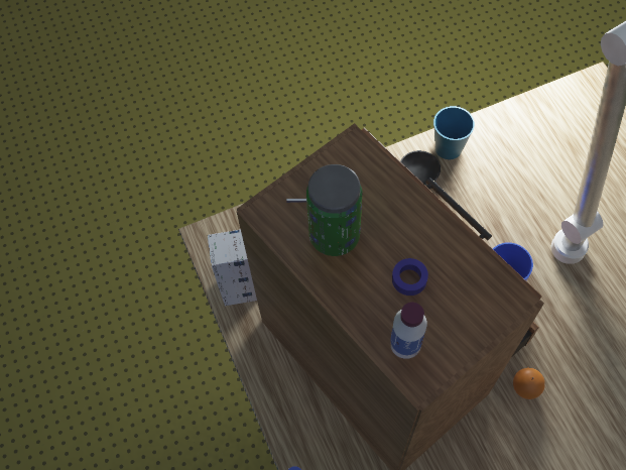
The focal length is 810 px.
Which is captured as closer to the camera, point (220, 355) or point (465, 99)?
point (220, 355)

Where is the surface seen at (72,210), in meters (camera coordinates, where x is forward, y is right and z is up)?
(2.724, -0.813, 0.083)

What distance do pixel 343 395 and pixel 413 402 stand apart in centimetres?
37.5

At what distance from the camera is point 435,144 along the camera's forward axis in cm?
184.1

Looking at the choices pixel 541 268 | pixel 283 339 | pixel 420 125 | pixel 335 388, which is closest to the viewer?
pixel 335 388

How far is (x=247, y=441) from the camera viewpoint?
2.359 m

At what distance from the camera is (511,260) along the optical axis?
5.566ft

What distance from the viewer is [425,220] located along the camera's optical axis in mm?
1246

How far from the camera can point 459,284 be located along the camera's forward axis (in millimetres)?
1196

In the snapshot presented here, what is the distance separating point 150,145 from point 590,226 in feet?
5.517

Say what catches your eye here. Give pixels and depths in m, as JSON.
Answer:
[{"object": "bottle", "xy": [408, 331], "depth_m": 1.063}, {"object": "box", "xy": [231, 267], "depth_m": 1.553}, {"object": "cup", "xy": [453, 128], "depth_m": 1.860}, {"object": "bowl", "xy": [422, 165], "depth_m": 1.852}]

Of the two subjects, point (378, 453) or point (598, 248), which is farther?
point (598, 248)

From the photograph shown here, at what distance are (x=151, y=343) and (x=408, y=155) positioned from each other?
1.104m

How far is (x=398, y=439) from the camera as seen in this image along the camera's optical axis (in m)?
1.324

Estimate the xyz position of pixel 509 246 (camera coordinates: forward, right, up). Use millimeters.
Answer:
(1647, 401, -24)

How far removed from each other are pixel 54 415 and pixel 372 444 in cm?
124.9

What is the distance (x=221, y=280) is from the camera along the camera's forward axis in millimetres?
1597

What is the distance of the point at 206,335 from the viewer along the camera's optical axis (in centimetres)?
251.0
